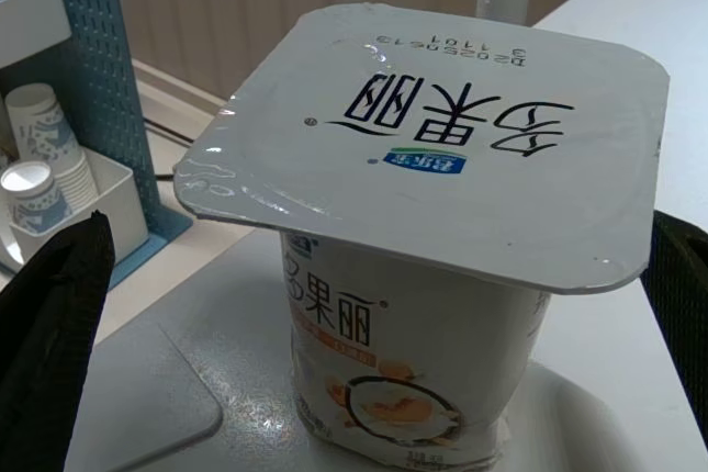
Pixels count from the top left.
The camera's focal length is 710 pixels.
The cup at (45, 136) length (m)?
It's about 0.102 m long.
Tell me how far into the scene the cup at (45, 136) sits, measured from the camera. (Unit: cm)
Looks like 81.3 cm.
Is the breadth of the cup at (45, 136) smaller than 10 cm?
Yes
